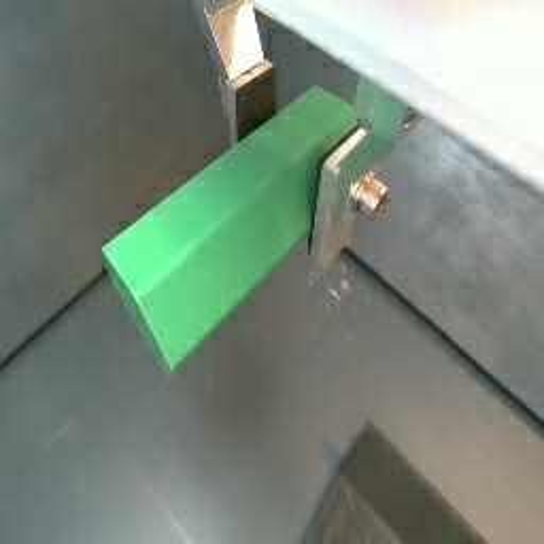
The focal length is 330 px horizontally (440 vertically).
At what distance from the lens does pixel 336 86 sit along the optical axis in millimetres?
353

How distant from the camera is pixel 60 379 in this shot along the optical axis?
0.277m

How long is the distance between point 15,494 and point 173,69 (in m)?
0.310

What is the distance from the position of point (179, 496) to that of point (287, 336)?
13.5cm

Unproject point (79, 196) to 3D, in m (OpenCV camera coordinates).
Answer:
(-0.167, -0.053, 0.298)

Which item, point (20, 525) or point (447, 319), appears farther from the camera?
point (447, 319)

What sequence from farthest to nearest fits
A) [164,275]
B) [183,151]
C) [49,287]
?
[183,151] → [49,287] → [164,275]

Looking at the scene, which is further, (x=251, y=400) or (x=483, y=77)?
(x=251, y=400)

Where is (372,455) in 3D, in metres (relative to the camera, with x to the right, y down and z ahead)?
(0.081, 0.102, 0.248)

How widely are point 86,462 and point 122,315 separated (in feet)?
0.317

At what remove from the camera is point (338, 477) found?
0.853 feet

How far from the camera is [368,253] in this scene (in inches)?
13.59

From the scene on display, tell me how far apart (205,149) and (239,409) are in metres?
0.218

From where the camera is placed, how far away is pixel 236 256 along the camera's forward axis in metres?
0.118

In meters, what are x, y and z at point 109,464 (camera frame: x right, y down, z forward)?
(-0.120, 0.110, 0.254)

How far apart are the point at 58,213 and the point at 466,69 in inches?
12.43

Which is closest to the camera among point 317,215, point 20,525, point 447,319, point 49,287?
point 317,215

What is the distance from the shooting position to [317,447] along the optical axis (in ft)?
0.901

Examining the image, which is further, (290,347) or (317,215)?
(290,347)

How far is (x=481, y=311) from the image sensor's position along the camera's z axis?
12.15 inches

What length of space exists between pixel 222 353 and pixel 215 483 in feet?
0.266

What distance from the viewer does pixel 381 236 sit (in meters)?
0.340

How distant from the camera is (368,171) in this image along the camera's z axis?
0.121m
